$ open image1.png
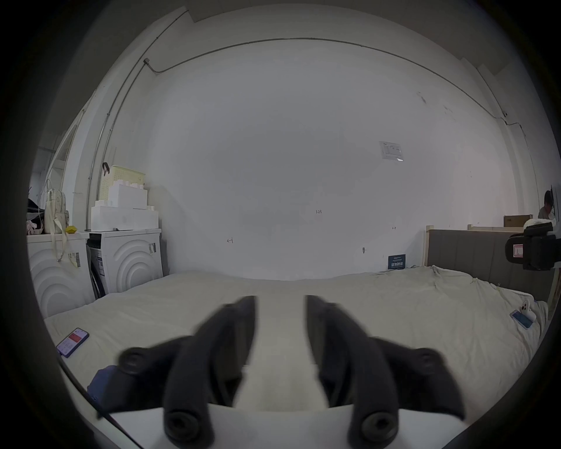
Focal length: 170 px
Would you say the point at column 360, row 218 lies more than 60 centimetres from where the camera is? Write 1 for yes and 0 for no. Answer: 1
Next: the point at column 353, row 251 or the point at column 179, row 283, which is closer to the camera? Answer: the point at column 179, row 283
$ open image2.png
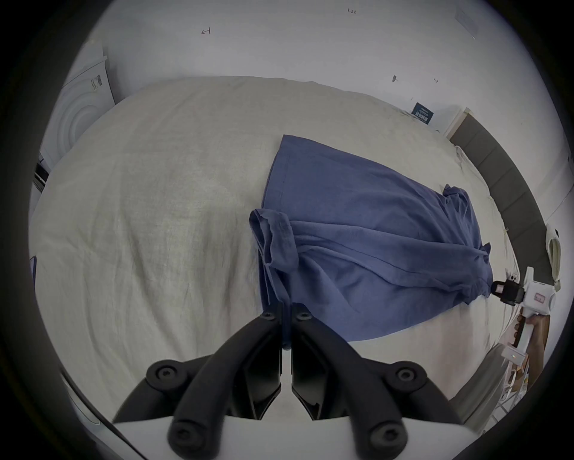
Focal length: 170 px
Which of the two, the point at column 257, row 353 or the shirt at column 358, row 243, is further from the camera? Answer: the shirt at column 358, row 243
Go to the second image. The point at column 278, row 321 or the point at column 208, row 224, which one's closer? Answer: the point at column 278, row 321
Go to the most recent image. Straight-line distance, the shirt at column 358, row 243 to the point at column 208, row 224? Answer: roughly 18.2 centimetres
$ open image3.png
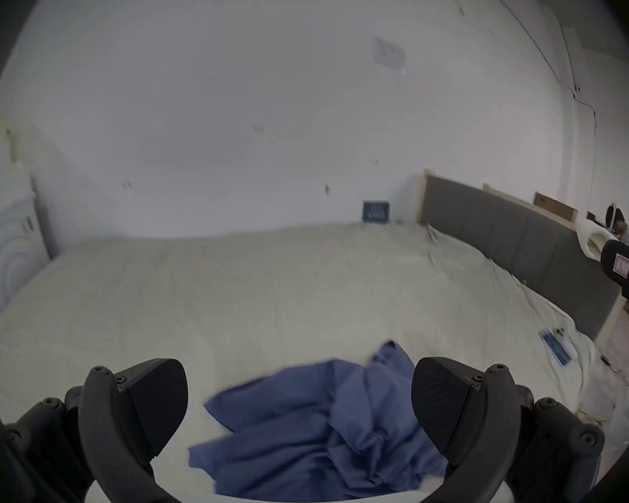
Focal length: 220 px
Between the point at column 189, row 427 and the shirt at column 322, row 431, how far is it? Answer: roughly 20.5 centimetres
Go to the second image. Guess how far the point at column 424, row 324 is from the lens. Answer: roughly 16.8 centimetres
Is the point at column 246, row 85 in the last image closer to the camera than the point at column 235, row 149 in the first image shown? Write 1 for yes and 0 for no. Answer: 1
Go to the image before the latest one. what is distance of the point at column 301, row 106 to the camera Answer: roughly 38.1 centimetres
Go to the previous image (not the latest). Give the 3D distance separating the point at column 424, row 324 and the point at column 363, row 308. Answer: roughly 12.2 centimetres
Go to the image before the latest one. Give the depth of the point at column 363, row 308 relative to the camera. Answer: roughly 16.9 centimetres
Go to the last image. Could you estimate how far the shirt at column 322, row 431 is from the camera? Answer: roughly 26.2 centimetres
